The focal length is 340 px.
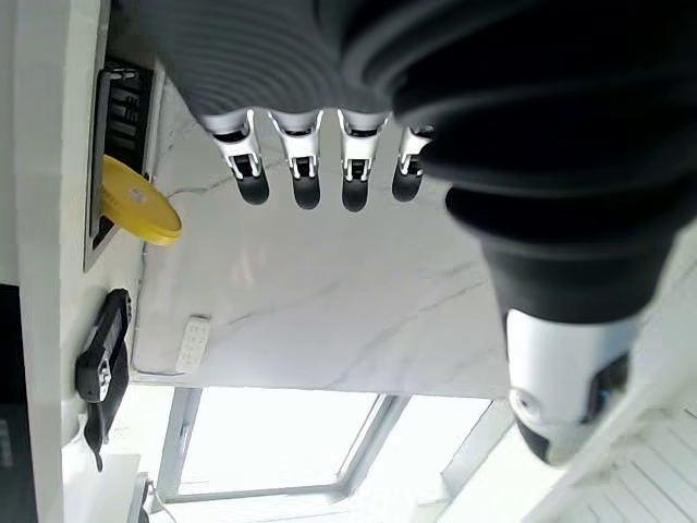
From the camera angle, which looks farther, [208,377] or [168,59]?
[208,377]

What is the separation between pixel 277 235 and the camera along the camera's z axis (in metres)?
0.947

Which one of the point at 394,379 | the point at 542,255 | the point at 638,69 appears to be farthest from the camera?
the point at 394,379

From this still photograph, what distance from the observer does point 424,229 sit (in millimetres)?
1031

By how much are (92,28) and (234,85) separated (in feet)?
1.176

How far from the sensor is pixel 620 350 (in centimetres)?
9.4

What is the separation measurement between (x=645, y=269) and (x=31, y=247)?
44.4 cm

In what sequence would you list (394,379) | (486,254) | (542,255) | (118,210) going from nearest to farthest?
(542,255) < (486,254) < (118,210) < (394,379)

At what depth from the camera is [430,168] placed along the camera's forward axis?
7.5 cm

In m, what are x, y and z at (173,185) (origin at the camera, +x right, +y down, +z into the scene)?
(-0.435, -0.234, 0.810)

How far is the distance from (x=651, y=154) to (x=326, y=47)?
56 mm

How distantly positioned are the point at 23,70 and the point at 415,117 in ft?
1.150

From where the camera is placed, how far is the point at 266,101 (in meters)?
0.091

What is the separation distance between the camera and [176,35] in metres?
0.070

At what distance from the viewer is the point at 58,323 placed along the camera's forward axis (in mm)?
368

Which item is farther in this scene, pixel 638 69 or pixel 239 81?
pixel 239 81

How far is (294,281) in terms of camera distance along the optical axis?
3.376 ft

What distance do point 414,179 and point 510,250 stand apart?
0.269 ft

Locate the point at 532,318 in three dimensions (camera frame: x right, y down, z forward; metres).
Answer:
(0.050, 0.010, 0.095)

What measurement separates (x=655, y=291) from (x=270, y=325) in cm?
107.2

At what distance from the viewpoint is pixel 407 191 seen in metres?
0.163

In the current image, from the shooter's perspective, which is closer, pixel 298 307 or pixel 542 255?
pixel 542 255

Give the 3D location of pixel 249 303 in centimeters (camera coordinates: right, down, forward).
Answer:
(-32.2, 6.1, 102.9)
